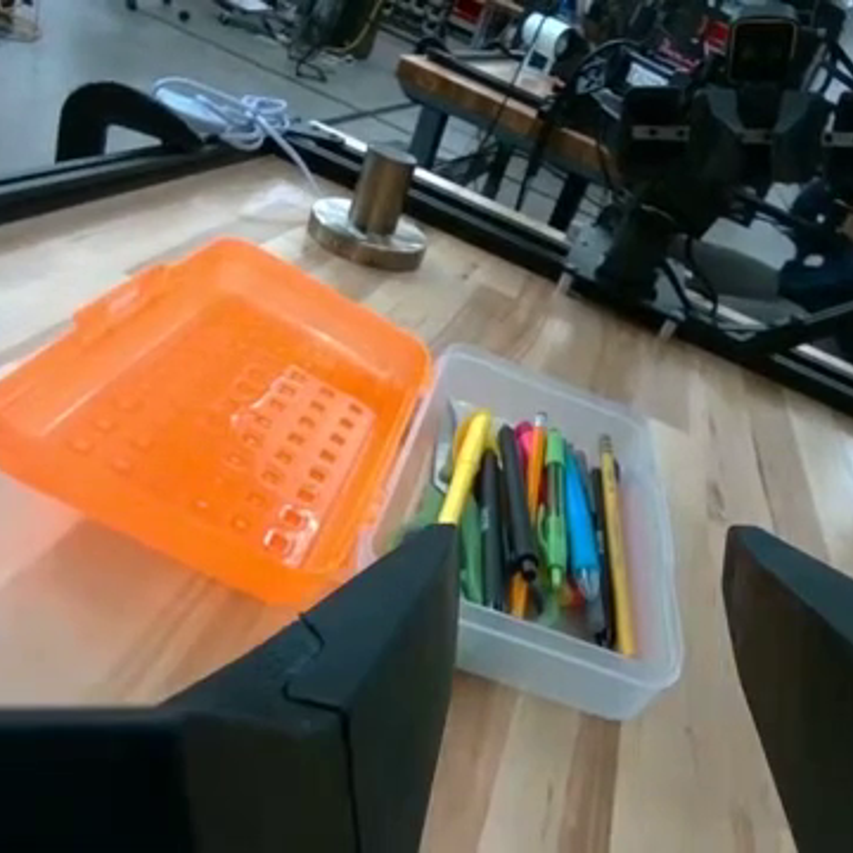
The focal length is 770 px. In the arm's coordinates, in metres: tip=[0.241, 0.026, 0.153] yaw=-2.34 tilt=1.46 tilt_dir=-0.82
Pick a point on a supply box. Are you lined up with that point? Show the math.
Supply box: pixel (572, 671)
Where the gripper would land if lowered straight down: below the image
Offset right in the image ≈ 0.054 m
Offset up in the image ≈ 0.125 m
Image right, in the arm's axes = (cos(yaw), sin(yaw)) = (cos(-2.34), sin(-2.34)) = (-0.696, -0.718)
Image up, in the arm's axes = (-sin(yaw), cos(yaw)) = (0.718, -0.696)
Move = offset right · image right + offset up · image up = 0.054 · (-0.696, -0.718) + 0.125 · (0.718, -0.696) = (0.052, -0.126) m
New position = tip + move = (0.241, 0.026) + (0.052, -0.126) = (0.293, -0.100) m
Distance to move = √(0.052² + (-0.126)²) = 0.136 m
Lined up (within 0.02 m)? 0.136 ≥ 0.02, so no
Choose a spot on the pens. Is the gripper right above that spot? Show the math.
Pens: pixel (529, 512)
Where the gripper would land if lowered straight down: below the image
Offset right in the image ≈ 0.035 m
Offset up in the image ≈ 0.214 m
Image right, in the arm's axes = (cos(yaw), sin(yaw)) = (cos(-2.34), sin(-2.34)) = (-0.696, -0.718)
Image up, in the arm's axes = (-sin(yaw), cos(yaw)) = (0.718, -0.696)
Move = offset right · image right + offset up · image up = 0.035 · (-0.696, -0.718) + 0.214 · (0.718, -0.696) = (0.129, -0.174) m
New position = tip + move = (0.241, 0.026) + (0.129, -0.174) = (0.370, -0.148) m
Distance to move = √(0.129² + (-0.174)²) = 0.217 m
Lined up (within 0.02 m)? 0.217 ≥ 0.02, so no
